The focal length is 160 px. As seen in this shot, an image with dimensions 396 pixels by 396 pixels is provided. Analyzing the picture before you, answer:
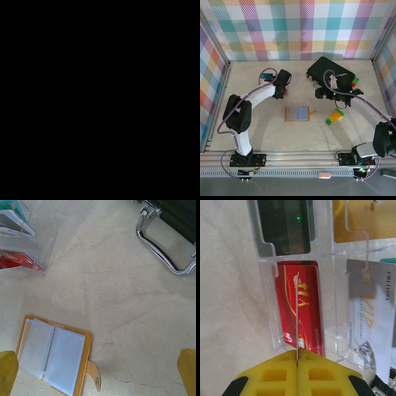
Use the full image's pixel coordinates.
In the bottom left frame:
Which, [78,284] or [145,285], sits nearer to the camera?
[145,285]

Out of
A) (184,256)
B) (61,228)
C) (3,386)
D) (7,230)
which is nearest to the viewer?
(3,386)

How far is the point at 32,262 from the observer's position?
12.09 inches

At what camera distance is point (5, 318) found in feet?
1.18

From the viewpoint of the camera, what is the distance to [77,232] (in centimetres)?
30.5

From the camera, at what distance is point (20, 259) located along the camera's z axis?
1.037ft

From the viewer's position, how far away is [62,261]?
1.017 ft

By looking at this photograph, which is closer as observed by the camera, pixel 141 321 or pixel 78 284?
pixel 141 321

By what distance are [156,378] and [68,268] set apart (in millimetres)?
227

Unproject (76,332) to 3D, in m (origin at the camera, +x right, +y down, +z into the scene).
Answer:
(-0.036, 0.058, 0.264)

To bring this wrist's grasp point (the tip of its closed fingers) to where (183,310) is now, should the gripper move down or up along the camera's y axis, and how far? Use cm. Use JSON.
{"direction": "up", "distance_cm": 2.0}

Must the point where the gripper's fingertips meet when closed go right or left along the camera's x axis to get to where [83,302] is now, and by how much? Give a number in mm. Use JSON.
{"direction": "left", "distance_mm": 25}

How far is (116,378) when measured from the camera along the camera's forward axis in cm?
22.6

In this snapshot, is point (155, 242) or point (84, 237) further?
point (84, 237)

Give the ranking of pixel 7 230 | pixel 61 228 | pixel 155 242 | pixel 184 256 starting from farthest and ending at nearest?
pixel 61 228 → pixel 7 230 → pixel 155 242 → pixel 184 256

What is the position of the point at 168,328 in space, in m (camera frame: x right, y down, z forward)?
(0.091, 0.040, 0.208)

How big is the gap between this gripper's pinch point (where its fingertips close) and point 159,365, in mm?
146

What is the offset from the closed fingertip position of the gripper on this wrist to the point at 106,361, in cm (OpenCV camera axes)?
(1.3, 5.9, 14.4)

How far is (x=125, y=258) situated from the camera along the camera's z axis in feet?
0.82

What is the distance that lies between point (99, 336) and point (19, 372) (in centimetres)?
19.1

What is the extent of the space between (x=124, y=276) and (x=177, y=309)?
0.09 m

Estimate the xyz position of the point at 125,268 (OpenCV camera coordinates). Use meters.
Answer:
(0.042, -0.046, 0.248)

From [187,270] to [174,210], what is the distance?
0.228 feet

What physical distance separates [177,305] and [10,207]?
0.30 m

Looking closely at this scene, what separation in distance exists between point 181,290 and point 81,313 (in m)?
0.15

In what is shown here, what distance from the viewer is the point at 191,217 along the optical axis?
0.16 m

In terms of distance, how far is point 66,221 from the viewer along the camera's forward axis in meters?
0.32
